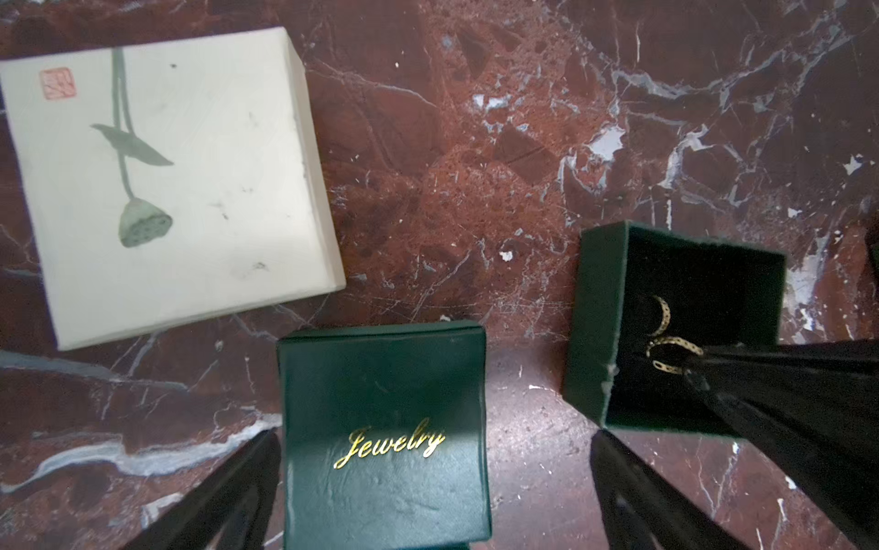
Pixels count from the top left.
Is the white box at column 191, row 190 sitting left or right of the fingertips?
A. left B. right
A
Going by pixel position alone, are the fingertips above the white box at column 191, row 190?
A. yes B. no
B
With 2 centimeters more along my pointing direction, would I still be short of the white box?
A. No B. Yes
B
